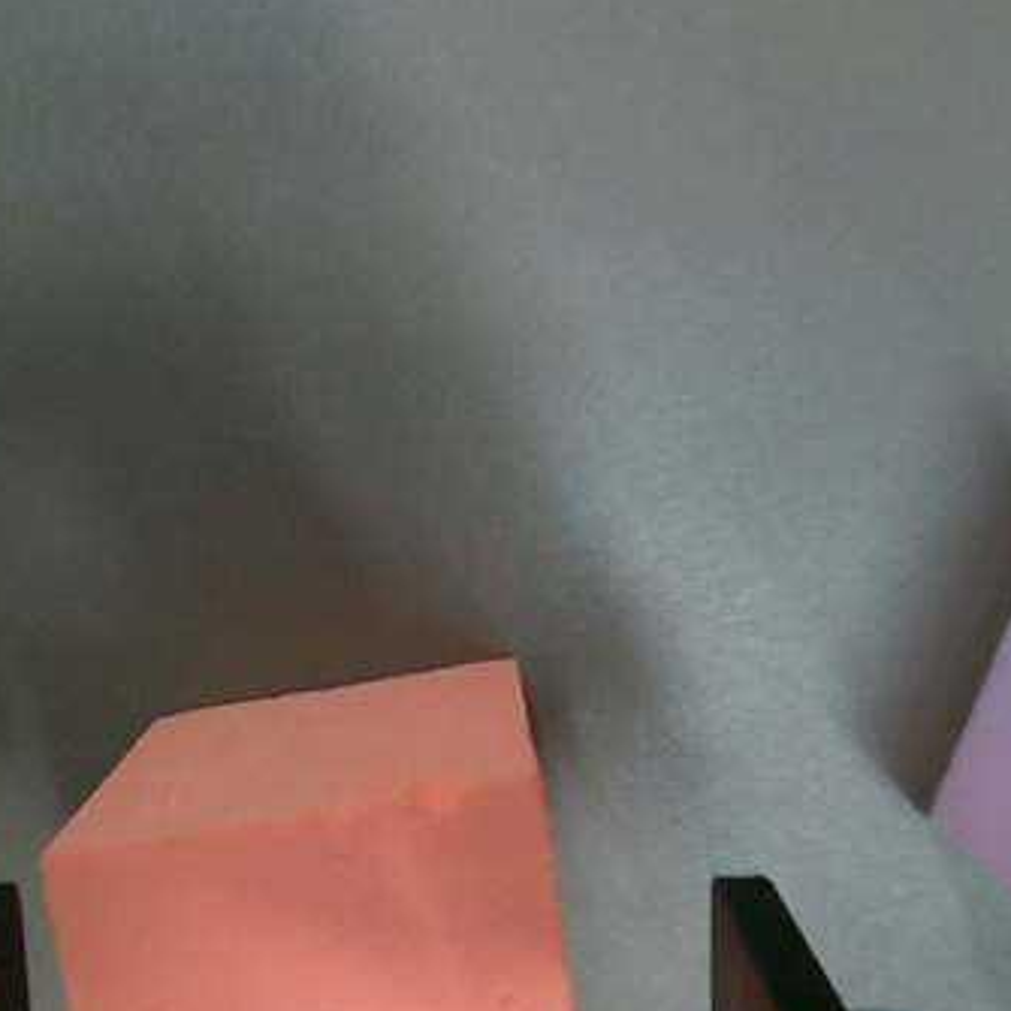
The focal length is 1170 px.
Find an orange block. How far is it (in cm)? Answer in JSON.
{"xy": [303, 891], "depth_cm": 13.4}
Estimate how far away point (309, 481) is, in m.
0.193
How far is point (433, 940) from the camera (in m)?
0.134
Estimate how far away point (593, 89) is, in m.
0.190
